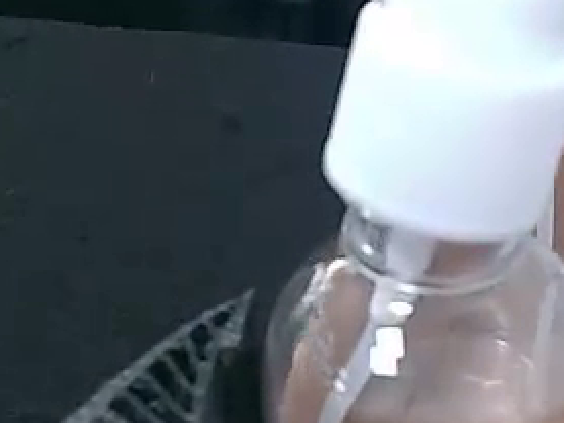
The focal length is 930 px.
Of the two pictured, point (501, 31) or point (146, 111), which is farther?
point (146, 111)

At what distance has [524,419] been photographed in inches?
4.20

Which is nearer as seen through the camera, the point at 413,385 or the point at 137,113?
the point at 413,385

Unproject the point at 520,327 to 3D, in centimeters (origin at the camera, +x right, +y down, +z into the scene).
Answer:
(2.8, 1.4, 10.7)

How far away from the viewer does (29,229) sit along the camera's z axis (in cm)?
25.2

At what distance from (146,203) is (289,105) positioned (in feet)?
0.20

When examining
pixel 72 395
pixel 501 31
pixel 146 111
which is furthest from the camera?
pixel 146 111

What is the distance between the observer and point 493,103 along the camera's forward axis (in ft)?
0.30

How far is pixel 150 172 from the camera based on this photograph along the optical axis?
27.0 centimetres

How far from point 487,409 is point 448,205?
0.084ft

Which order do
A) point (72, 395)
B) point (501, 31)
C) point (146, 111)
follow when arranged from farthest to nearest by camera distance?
point (146, 111) > point (72, 395) > point (501, 31)

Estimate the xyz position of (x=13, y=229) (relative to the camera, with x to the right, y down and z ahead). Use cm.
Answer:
(-7.0, 0.5, 25.2)

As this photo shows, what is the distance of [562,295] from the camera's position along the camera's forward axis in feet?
0.36

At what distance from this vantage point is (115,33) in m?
0.33

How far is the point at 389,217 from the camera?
9.9cm

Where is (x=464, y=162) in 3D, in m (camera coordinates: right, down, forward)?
(0.019, -0.005, 0.094)

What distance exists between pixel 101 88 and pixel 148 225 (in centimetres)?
6.9

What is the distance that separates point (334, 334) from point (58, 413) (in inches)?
4.63

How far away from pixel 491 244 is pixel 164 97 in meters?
0.21

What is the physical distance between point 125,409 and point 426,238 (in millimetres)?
36

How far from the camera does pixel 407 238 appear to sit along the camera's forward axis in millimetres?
100

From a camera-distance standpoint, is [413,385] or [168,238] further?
[168,238]

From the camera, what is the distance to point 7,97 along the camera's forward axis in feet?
0.98
